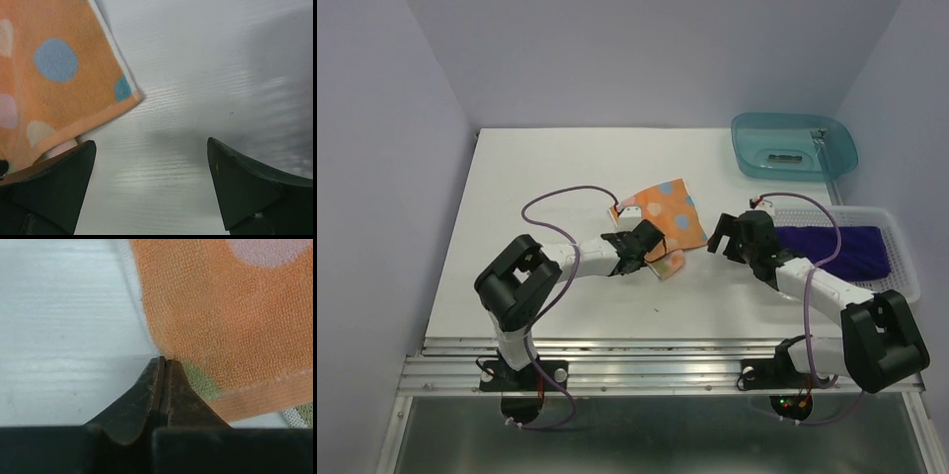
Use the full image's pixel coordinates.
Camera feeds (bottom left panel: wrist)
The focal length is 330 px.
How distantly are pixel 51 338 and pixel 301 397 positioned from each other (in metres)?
0.11

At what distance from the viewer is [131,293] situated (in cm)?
14.3

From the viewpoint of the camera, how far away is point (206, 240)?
0.13 meters

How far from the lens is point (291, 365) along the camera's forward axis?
0.447ft

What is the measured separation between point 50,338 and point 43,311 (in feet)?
0.04

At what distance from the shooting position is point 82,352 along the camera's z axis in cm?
15.2

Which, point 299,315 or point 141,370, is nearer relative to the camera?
point 299,315

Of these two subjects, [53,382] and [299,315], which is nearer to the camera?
[299,315]

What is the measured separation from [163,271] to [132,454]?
0.322 feet

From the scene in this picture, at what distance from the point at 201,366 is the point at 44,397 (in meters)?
0.07

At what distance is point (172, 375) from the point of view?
0.394 feet

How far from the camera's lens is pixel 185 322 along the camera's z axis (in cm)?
13.7

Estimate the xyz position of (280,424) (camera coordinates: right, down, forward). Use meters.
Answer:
(0.056, 0.030, 0.149)

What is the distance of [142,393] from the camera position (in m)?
0.10

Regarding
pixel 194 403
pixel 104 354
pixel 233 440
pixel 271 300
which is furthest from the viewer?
pixel 104 354

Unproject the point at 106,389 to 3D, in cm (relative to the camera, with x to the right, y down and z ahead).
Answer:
(-2.3, 1.5, 15.7)

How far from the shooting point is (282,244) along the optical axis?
12.4cm
